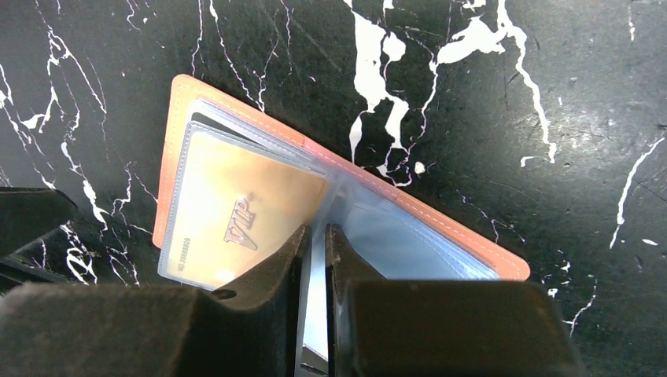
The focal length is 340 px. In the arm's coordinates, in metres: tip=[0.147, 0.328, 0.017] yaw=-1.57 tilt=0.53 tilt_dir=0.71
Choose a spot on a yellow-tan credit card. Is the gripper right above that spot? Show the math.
Yellow-tan credit card: at (246, 198)
Spot straight below the gripper: (318, 228)
Gap right in the picture ≈ -0.034 m
Gap up in the picture ≈ 0.011 m
Picture right, in the arm's axes = (cos(yaw), sin(yaw)) = (cos(-1.57), sin(-1.57)) = (0.001, -1.000)
Picture up, in the arm's axes = (-sin(yaw), cos(yaw)) = (1.000, 0.001)
Move = gap right · picture right + gap up · picture up = -0.034 · (0.001, -1.000) + 0.011 · (1.000, 0.001) = (0.011, 0.034) m
New position = tip + move = (0.147, 0.328) + (0.011, 0.034) = (0.158, 0.362) m
Distance to move = √(0.011² + 0.034²) = 0.036 m
Lined up (within 0.02 m)? 0.036 ≥ 0.02, so no
